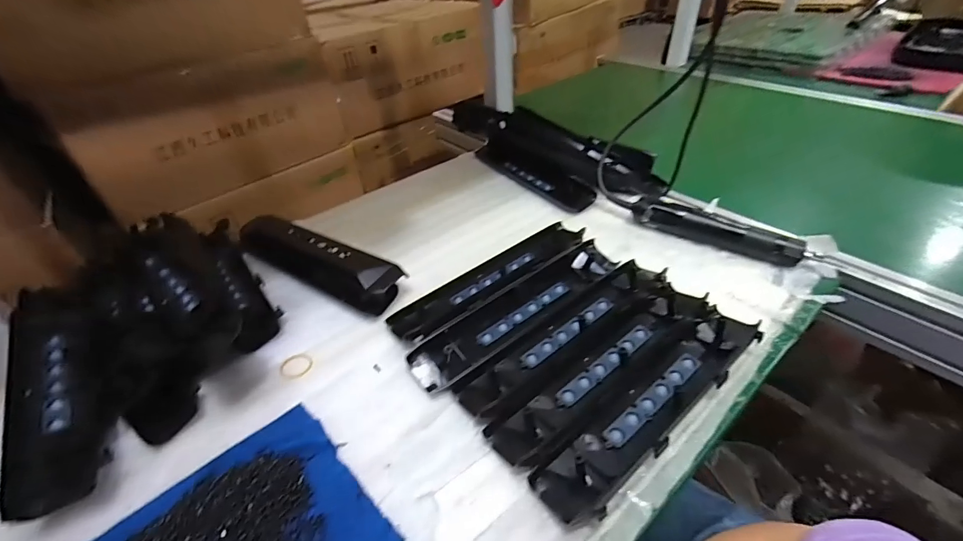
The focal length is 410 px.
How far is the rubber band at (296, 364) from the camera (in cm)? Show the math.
Edge pixels: (279, 371), (313, 360)
Real size ~ 3.6 cm
Apparent size = sqrt((313 - 279)**2 + (371 - 360)**2) = 36 px
Distance from the camera = focal length * real size / apparent size = 410 * 3.6 / 36 = 41.0 cm
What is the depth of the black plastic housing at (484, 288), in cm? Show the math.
Edge pixels: (396, 336), (583, 229)
Real size ~ 25.6 cm
Apparent size = sqrt((583 - 396)**2 + (336 - 229)**2) = 215 px
Distance from the camera = focal length * real size / apparent size = 410 * 25.6 / 215 = 48.8 cm
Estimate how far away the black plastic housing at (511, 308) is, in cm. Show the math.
Edge pixels: (414, 379), (602, 253)
Real size ~ 24.8 cm
Apparent size = sqrt((602 - 414)**2 + (379 - 253)**2) = 226 px
Distance from the camera = focal length * real size / apparent size = 410 * 24.8 / 226 = 45.0 cm
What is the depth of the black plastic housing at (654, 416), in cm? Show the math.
Edge pixels: (553, 514), (753, 325)
Real size ~ 24.0 cm
Apparent size = sqrt((753 - 553)**2 + (514 - 325)**2) = 275 px
Distance from the camera = focal length * real size / apparent size = 410 * 24.0 / 275 = 35.8 cm
